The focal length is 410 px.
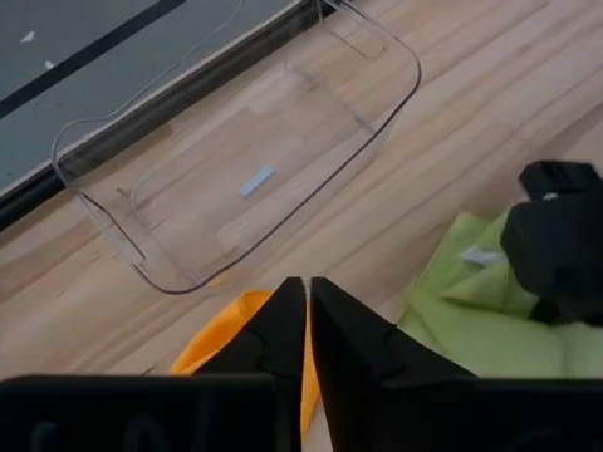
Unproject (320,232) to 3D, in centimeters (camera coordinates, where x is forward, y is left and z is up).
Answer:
(37.7, -1.7, -0.6)

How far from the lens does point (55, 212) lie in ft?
1.266

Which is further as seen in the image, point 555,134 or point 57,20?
point 57,20

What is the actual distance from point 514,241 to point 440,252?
0.410 feet

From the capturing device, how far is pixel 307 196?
1.272ft

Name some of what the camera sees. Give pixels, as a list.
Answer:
- clear plastic bin (244, 176)

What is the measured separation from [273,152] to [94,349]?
24.6 cm

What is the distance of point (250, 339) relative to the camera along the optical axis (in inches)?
2.73

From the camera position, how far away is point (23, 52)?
1.490 meters

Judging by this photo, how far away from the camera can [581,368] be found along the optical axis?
0.341 metres

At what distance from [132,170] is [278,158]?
0.482 feet

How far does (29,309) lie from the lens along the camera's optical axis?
0.358 meters

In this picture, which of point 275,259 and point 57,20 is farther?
point 57,20

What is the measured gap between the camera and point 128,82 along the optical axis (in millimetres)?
1446

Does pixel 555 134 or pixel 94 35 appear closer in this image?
pixel 555 134

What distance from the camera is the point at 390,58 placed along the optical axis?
43.1 cm

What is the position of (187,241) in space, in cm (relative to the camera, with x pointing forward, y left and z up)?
(37.6, 10.7, -1.5)

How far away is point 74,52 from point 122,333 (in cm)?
153.9
